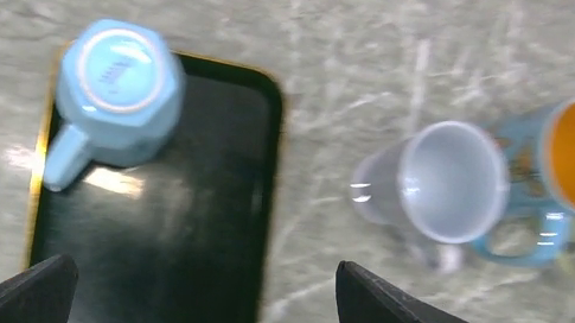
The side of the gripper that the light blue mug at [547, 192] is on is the right.
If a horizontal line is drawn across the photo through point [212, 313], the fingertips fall above it.
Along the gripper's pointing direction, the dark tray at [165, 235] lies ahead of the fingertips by 5.5 inches.
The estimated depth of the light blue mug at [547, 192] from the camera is 12.8 inches.
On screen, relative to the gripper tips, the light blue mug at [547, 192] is higher.
